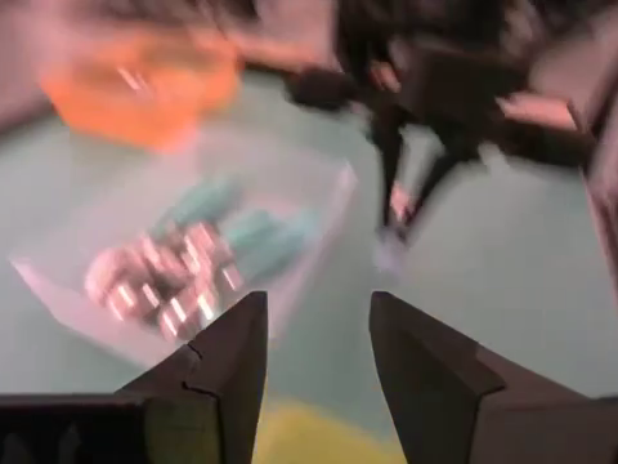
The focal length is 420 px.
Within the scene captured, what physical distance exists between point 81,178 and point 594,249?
0.561 m

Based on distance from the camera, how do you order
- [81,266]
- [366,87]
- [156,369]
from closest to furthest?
[156,369] < [366,87] < [81,266]

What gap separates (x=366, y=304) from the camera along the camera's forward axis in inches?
14.37

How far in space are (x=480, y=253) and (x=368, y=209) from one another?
0.121 meters

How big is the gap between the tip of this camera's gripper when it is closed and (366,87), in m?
0.206

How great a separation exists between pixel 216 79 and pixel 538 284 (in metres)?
0.526

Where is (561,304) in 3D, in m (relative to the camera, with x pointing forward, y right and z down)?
(0.391, 0.229, 0.066)

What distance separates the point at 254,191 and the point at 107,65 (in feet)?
1.289

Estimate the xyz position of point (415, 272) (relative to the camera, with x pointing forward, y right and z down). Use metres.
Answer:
(0.400, 0.099, 0.038)

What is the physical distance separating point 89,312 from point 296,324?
0.156m

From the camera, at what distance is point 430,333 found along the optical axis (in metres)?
0.081

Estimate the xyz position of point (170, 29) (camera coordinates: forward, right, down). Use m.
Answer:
(0.735, -0.250, -0.365)

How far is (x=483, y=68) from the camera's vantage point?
209mm

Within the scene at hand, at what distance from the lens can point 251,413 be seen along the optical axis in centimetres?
8.2

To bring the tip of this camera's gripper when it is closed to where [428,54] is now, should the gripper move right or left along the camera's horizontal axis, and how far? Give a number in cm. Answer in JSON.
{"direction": "right", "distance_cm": 5.6}

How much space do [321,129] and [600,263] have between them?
360mm

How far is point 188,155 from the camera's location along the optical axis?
0.469 meters

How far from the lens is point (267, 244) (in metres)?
0.404

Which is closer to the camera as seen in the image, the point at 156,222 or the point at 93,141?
the point at 156,222

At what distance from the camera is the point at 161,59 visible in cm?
71.5

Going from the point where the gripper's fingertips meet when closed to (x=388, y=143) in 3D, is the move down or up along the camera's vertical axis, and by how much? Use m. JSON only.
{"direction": "up", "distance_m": 0.079}

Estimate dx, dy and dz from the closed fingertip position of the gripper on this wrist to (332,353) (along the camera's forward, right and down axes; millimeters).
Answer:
(215, 15, 75)

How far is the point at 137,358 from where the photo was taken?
0.294 m

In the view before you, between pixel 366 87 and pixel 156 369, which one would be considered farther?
pixel 366 87

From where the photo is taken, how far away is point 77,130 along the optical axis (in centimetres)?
52.3

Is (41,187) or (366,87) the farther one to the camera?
(41,187)

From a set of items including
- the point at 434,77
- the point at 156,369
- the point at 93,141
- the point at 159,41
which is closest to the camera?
the point at 156,369
